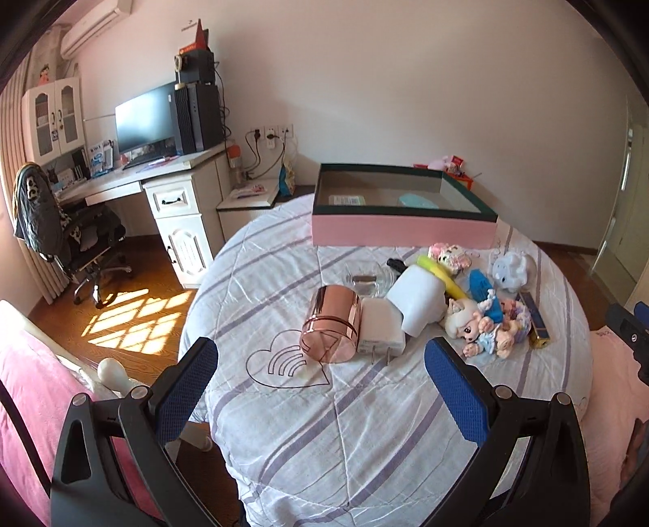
i need the depth for the white charger at 381,330
196 millimetres

How distant is the surface at 434,163 from the rose-gold tin at 331,328?
1388 millimetres

Which is the closer of the two, the rose-gold tin at 331,328 or the surface at 164,90?
the rose-gold tin at 331,328

Depth to the surface at 125,298, please.
1246 millimetres

how much further is the surface at 353,172 than the surface at 448,270 from the cam
218 millimetres

Which one is closer up, the surface at 434,163 or the surface at 240,369?
the surface at 240,369

Is the surface at 484,136 less than 580 millimetres out from the lens? Return a boolean.
false

